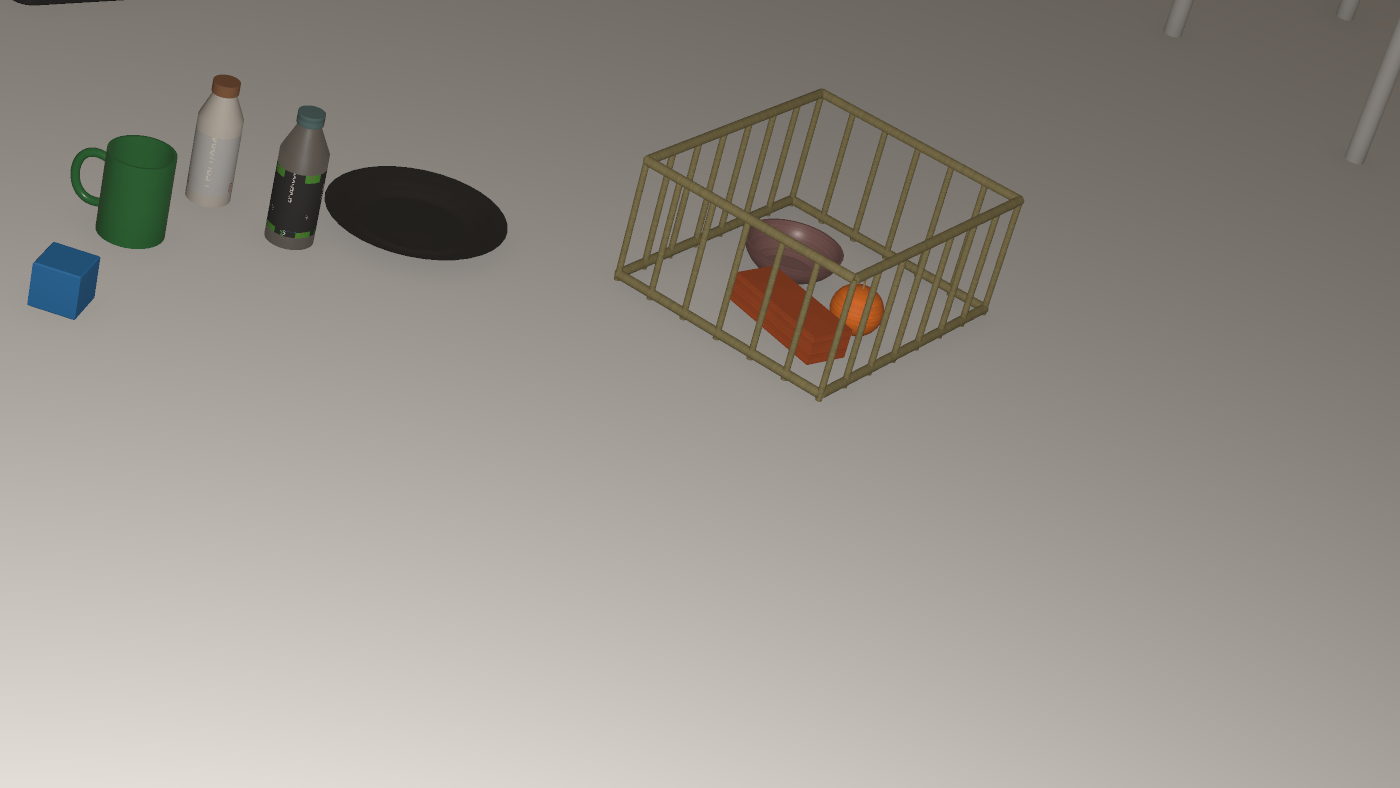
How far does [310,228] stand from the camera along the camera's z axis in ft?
10.436

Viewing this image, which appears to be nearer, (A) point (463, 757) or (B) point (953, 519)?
(A) point (463, 757)

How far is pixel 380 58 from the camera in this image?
3.630 metres

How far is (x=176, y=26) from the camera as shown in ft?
11.724

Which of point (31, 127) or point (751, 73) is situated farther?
point (751, 73)

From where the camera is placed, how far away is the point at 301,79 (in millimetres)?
3532

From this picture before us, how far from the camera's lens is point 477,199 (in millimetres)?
3345

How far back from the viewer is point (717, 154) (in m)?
3.342

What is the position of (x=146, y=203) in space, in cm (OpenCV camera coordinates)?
(-58.0, -20.0, 308.2)

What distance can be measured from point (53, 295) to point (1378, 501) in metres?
1.458

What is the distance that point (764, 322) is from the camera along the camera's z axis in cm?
327.8

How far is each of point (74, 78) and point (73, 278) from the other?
533mm

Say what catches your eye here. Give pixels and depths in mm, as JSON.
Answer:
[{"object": "bottle", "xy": [299, 182], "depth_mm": 3140}, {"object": "bowl", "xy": [791, 260], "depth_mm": 3425}]

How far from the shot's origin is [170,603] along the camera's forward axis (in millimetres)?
2609

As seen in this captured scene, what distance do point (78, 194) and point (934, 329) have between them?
3.161 feet

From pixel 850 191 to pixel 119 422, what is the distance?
1.123 meters

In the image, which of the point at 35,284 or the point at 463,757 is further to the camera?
the point at 35,284

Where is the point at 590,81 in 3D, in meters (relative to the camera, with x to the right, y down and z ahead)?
(-0.138, -0.395, 3.715)
